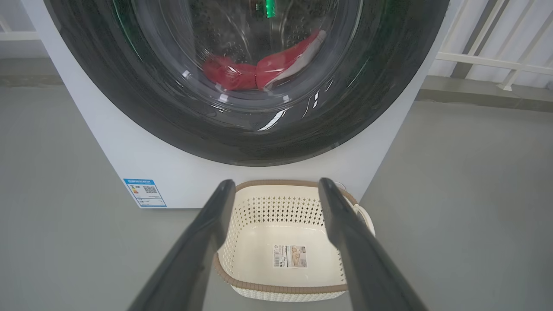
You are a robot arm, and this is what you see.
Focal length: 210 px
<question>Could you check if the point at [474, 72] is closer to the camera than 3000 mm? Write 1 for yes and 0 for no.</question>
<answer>1</answer>
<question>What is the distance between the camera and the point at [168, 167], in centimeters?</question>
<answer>44.7 cm, roughly.</answer>
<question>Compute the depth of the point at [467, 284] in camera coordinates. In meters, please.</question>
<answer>Depth: 0.458 m.</answer>
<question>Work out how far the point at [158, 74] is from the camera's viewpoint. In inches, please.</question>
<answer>Looks like 12.2 in.</answer>
